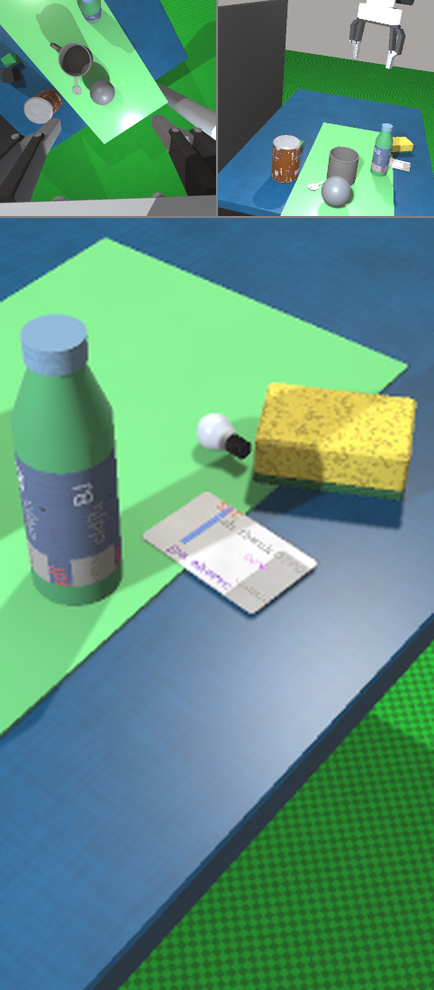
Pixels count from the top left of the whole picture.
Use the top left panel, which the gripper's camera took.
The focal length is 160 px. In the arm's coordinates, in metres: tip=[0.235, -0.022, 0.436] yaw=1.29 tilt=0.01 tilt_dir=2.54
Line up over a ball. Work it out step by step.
Ball: at (102, 92)
Where the gripper would land: (104, 74)
Offset right in the image ~ -0.006 m
Offset up in the image ~ -0.039 m
Image right, in the arm's axes = (cos(yaw), sin(yaw)) = (cos(1.29), sin(1.29)) = (0.277, 0.961)
Image up, in the arm's axes = (-sin(yaw), cos(yaw)) = (-0.961, 0.277)
Move = offset right * image right + offset up * image up = -0.006 * (0.277, 0.961) + (-0.039) * (-0.961, 0.277) = (0.036, -0.017) m
Target = tip + move = (0.235, -0.022) + (0.036, -0.017) = (0.271, -0.039) m
Distance to move = sqrt(0.036**2 + (-0.017)**2) = 0.040 m
Lined up already (within 0.02 m)? 0.040 >= 0.02, so no
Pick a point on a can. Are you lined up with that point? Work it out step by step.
Can: at (43, 106)
Where the gripper would land: (104, 74)
Offset right in the image ~ -0.158 m
Offset up in the image ~ -0.060 m
Image right, in the arm's axes = (cos(yaw), sin(yaw)) = (cos(1.29), sin(1.29)) = (0.277, 0.961)
Image up, in the arm's axes = (-sin(yaw), cos(yaw)) = (-0.961, 0.277)
Move = offset right * image right + offset up * image up = -0.158 * (0.277, 0.961) + (-0.060) * (-0.961, 0.277) = (0.014, -0.168) m
Target = tip + move = (0.235, -0.022) + (0.014, -0.168) = (0.249, -0.190) m
Distance to move = sqrt(0.014**2 + (-0.168)**2) = 0.169 m
Lined up (within 0.02 m)? 0.169 >= 0.02, so no
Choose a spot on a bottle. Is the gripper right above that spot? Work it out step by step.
Bottle: at (90, 10)
Where the gripper would land: (104, 74)
Offset right in the image ~ -0.023 m
Offset up in the image ~ 0.143 m
Image right, in the arm's axes = (cos(yaw), sin(yaw)) = (cos(1.29), sin(1.29)) = (0.277, 0.961)
Image up, in the arm's axes = (-sin(yaw), cos(yaw)) = (-0.961, 0.277)
Move = offset right * image right + offset up * image up = -0.023 * (0.277, 0.961) + 0.143 * (-0.961, 0.277) = (-0.144, 0.018) m
Target = tip + move = (0.235, -0.022) + (-0.144, 0.018) = (0.091, -0.004) m
Distance to move = sqrt((-0.144)**2 + 0.018**2) = 0.145 m
Lined up (within 0.02 m)? 0.145 >= 0.02, so no
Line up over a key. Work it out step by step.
Key: at (76, 88)
Where the gripper would land: (104, 74)
Offset right in the image ~ -0.088 m
Offset up in the image ~ -0.039 m
Image right, in the arm's axes = (cos(yaw), sin(yaw)) = (cos(1.29), sin(1.29)) = (0.277, 0.961)
Image up, in the arm's axes = (-sin(yaw), cos(yaw)) = (-0.961, 0.277)
Move = offset right * image right + offset up * image up = -0.088 * (0.277, 0.961) + (-0.039) * (-0.961, 0.277) = (0.013, -0.095) m
Target = tip + move = (0.235, -0.022) + (0.013, -0.095) = (0.248, -0.117) m
Distance to move = sqrt(0.013**2 + (-0.095)**2) = 0.096 m
Lined up already (within 0.02 m)? 0.096 >= 0.02, so no
